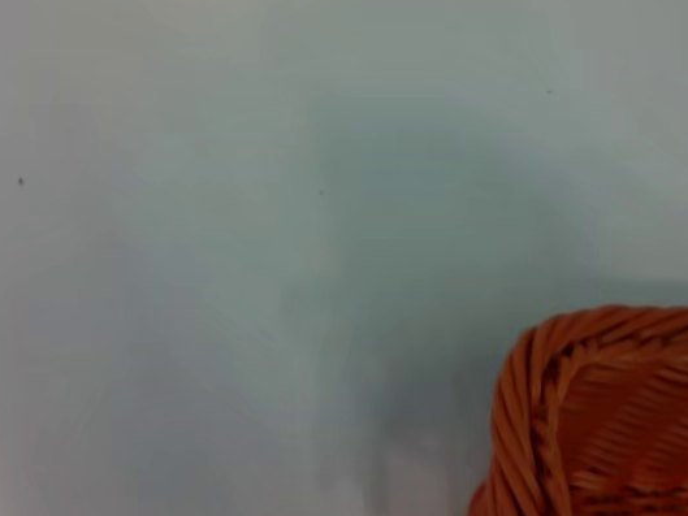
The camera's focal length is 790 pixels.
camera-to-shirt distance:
No shirt in this image
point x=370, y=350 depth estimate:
0.267 meters
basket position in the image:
x=635, y=460
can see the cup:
No
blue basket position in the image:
No blue basket in view
